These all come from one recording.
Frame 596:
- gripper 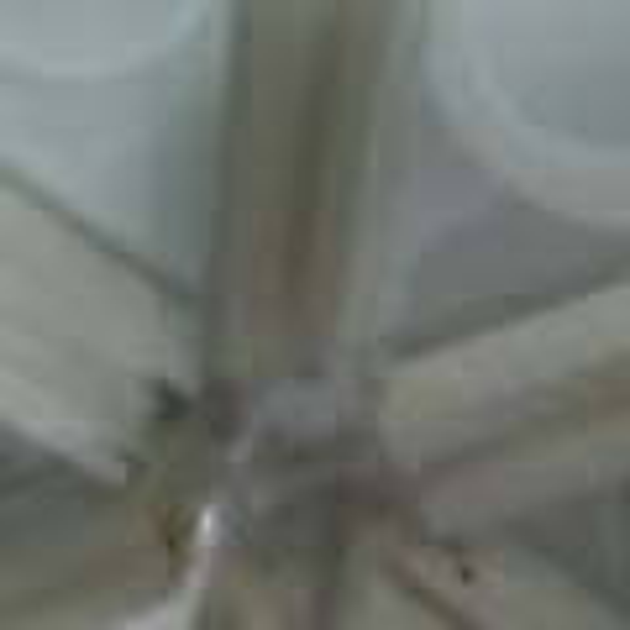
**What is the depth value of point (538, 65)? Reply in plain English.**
Roughly 54 mm.

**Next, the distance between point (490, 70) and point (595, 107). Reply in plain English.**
Looks like 8 mm.

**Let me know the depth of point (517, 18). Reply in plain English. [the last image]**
It's about 54 mm away.

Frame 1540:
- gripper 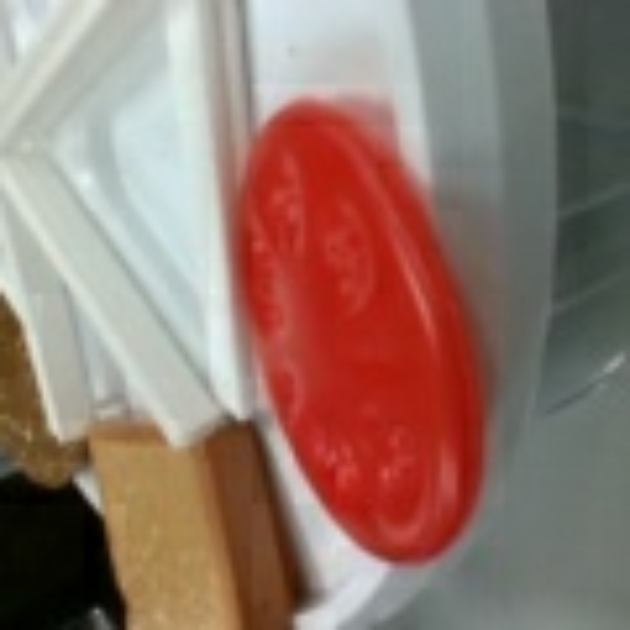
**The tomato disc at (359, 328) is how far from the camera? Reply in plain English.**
It's about 105 mm away.

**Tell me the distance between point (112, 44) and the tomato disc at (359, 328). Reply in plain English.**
Roughly 76 mm.

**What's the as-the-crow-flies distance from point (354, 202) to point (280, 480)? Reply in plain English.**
It comes to 91 mm.

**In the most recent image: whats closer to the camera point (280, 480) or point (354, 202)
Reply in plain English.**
It looks like point (354, 202) is nearer.

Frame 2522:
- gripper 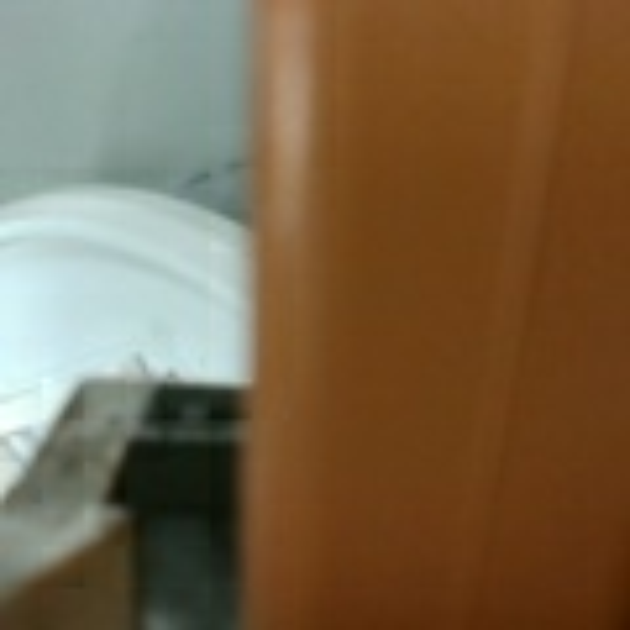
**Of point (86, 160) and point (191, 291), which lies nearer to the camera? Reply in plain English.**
The closer one is point (191, 291).

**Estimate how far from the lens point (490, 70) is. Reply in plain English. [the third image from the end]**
Depth: 54 mm.

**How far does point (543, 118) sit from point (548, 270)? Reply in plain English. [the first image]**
Estimated: 10 mm.

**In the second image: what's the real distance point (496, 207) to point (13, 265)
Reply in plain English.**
146 mm or so.

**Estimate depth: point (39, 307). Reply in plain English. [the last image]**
It's roughly 246 mm from the lens.

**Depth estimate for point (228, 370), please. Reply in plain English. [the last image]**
Its depth is about 213 mm.

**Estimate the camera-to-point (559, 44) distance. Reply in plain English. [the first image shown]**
The depth is 54 mm.

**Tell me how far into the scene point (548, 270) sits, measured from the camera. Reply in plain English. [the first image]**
Point (548, 270) sits about 57 mm away.

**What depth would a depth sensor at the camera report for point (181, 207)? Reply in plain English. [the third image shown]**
Estimated at 206 mm.

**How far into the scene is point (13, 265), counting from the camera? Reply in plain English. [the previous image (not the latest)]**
The depth is 202 mm.

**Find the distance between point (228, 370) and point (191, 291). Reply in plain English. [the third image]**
About 23 mm, straight-line.

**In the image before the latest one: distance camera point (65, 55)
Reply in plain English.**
137 mm, roughly.

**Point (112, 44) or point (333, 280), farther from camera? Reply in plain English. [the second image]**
It's point (112, 44).

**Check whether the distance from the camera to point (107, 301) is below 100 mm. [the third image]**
No

